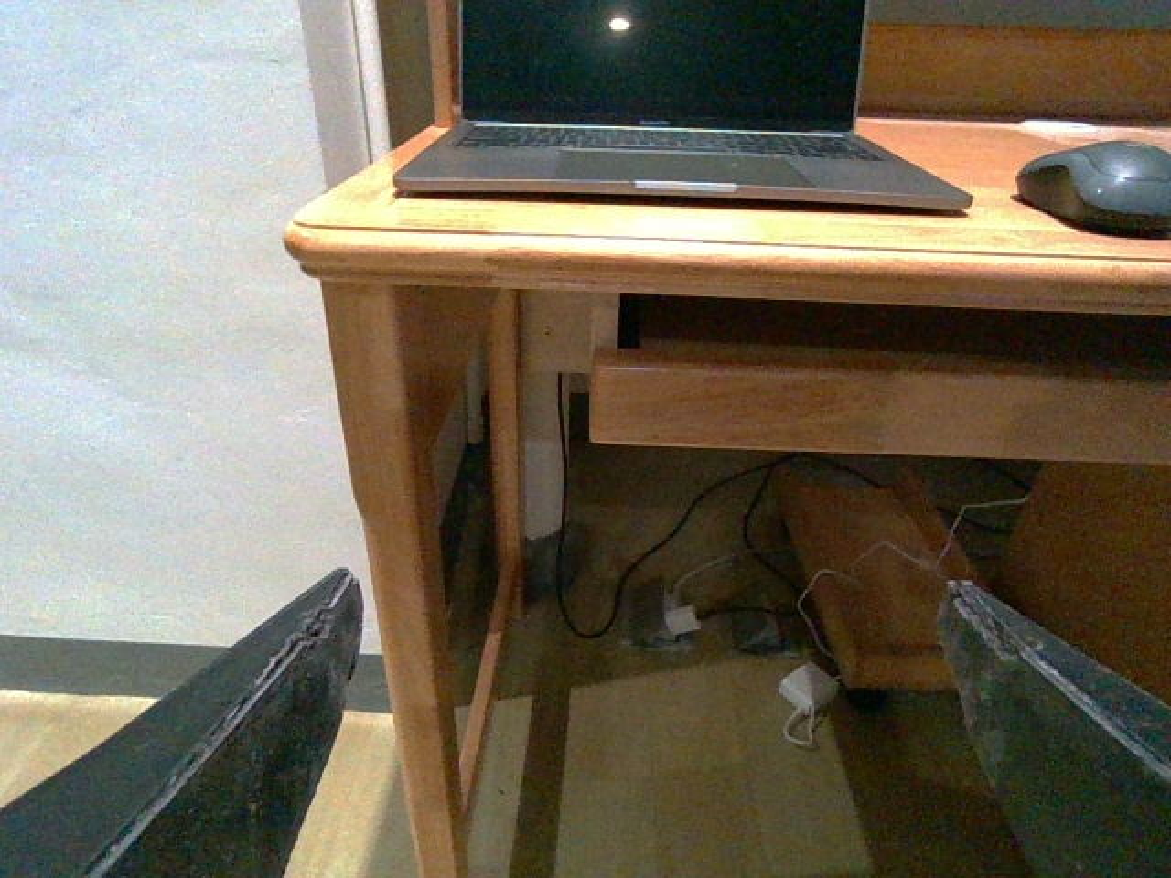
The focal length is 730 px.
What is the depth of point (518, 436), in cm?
95.1
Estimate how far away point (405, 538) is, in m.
0.438
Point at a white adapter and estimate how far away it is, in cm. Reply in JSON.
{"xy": [807, 686], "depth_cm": 102.5}
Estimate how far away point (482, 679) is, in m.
0.904
